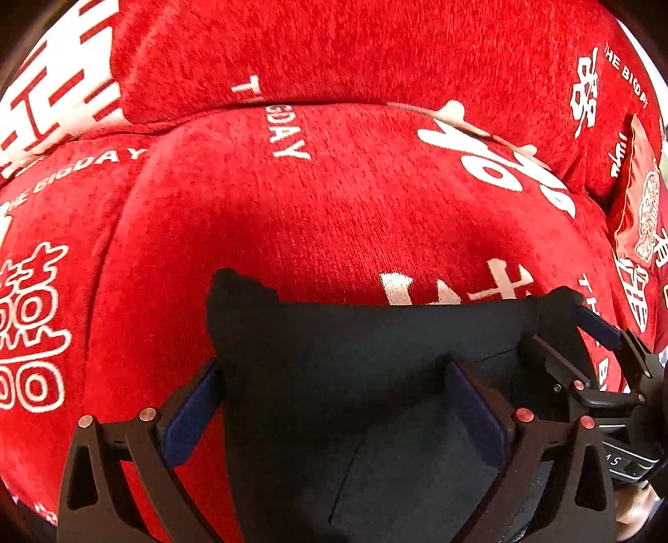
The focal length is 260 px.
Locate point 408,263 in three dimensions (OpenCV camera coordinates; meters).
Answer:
(0.052, -0.015, 0.180)

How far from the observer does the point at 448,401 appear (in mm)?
110

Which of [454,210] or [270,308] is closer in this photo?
[270,308]

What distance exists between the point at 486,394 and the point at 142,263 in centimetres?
22.2

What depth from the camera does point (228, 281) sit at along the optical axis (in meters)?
0.122

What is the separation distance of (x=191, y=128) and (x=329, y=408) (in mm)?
322

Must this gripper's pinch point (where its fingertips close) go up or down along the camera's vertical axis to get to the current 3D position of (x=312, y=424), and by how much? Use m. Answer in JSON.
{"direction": "down", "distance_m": 0.027}

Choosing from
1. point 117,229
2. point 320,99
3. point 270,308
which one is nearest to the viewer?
point 270,308

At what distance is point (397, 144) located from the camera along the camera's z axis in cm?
25.0

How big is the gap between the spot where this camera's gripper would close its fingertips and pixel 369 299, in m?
0.047

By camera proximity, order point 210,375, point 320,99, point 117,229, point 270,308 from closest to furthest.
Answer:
point 210,375
point 270,308
point 117,229
point 320,99

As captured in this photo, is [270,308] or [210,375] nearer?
[210,375]

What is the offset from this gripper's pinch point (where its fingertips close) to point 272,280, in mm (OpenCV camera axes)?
(-39, -37, 28)

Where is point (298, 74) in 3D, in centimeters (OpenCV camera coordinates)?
(-4.0, -22.6, 20.7)

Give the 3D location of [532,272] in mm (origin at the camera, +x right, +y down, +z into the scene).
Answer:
(199, -12, 205)

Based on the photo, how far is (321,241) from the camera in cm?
17.5

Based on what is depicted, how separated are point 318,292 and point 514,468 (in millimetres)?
138

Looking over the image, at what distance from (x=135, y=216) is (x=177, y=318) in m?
0.123

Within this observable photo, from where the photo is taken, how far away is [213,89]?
0.205 metres

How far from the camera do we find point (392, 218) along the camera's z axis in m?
0.196

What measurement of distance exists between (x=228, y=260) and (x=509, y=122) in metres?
0.412

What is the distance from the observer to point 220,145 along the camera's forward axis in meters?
0.212

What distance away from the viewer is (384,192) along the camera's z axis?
0.208 meters

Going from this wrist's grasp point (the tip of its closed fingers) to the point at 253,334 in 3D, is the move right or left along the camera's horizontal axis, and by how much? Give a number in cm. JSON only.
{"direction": "left", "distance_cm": 3.6}

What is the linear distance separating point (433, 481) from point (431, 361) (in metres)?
0.068

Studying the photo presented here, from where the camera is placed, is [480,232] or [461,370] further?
[480,232]

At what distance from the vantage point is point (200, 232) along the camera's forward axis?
0.546ft
